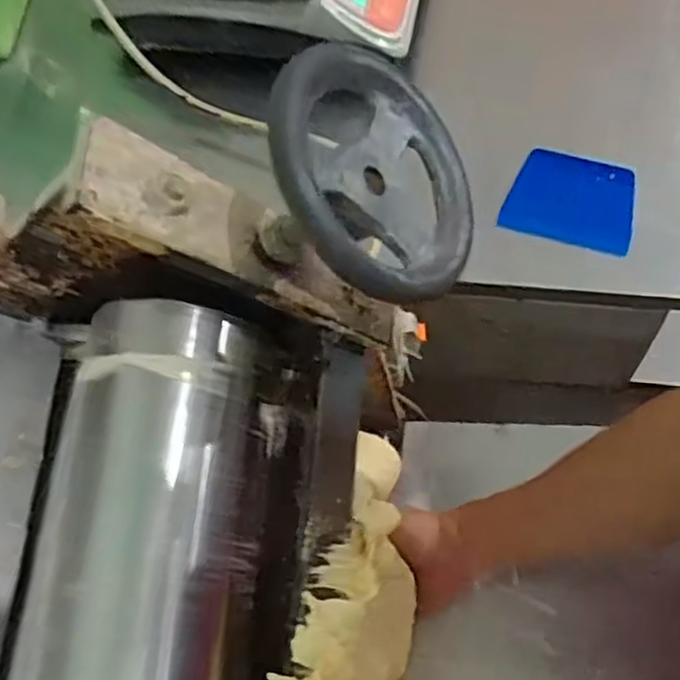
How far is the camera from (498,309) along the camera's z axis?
73.9 centimetres

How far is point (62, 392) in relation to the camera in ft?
1.66

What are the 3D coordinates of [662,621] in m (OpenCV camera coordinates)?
(0.290, 0.253, 0.565)

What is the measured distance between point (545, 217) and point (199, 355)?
43.4 centimetres

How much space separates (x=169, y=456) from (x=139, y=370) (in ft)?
0.17

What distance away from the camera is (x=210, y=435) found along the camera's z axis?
408 mm

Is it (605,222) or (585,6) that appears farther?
(585,6)

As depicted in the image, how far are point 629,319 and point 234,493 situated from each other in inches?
18.72

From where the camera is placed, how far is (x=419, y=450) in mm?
699

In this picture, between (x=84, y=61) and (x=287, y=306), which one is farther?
(x=84, y=61)

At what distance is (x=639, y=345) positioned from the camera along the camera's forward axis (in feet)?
2.44

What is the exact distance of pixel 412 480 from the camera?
691 millimetres

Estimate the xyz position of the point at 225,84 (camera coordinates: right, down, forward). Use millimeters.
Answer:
(-112, -266, 843)

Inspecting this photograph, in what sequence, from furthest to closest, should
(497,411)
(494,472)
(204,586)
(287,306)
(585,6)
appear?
(585,6), (497,411), (494,472), (287,306), (204,586)

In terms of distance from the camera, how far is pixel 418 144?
39.2 centimetres

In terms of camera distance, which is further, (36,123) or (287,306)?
(36,123)

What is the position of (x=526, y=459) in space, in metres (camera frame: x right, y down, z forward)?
(0.192, 0.124, 0.681)

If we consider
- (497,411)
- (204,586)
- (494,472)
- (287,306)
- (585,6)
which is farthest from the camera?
(585,6)

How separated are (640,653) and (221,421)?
44.2 centimetres

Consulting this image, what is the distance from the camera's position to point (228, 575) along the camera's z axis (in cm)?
39.3

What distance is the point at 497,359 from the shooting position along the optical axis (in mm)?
852

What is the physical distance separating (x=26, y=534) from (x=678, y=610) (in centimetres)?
51.4

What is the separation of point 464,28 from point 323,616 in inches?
50.36
